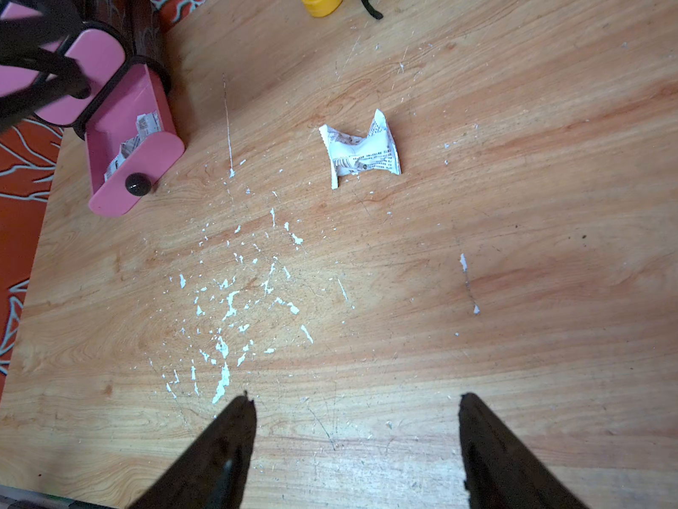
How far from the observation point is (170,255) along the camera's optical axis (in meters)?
0.386

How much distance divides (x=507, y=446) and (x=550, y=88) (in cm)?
24.6

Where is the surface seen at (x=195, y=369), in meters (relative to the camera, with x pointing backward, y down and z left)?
(-0.320, 0.116, 0.154)

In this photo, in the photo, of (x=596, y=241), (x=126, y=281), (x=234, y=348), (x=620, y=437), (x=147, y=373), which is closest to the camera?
(x=620, y=437)

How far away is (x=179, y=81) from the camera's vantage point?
0.477m

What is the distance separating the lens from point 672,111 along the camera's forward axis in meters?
0.169

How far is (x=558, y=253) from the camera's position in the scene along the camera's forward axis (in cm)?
18.4

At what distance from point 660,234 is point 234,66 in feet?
1.602

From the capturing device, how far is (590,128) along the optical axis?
189 mm

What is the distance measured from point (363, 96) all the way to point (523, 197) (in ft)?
0.597

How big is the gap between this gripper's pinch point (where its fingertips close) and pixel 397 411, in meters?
0.137

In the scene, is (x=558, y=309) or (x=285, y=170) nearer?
(x=558, y=309)

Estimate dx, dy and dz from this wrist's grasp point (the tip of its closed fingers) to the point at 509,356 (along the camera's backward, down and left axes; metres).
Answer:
(-0.090, 0.015, -0.109)

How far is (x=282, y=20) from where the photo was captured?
38.3 centimetres

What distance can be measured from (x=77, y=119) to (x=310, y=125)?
47.2 centimetres

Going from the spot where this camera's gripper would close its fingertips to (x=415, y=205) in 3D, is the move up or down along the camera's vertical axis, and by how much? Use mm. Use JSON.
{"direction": "up", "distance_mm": 88}

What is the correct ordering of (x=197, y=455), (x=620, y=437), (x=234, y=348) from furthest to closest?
1. (x=234, y=348)
2. (x=620, y=437)
3. (x=197, y=455)

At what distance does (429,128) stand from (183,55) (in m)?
0.470

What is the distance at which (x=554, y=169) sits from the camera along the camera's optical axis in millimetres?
195

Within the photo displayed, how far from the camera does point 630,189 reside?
0.564 feet

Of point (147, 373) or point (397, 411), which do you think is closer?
point (397, 411)

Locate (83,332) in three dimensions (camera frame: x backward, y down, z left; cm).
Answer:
(-44.5, 10.7, 37.7)

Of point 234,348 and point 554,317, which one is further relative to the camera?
point 234,348

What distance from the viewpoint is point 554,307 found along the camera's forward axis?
0.587 ft

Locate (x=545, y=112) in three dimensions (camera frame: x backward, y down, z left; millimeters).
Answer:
(-205, -101, -157)

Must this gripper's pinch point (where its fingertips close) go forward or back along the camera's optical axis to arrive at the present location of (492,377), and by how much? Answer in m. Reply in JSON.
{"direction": "forward", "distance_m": 0.092}

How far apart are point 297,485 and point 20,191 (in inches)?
33.76
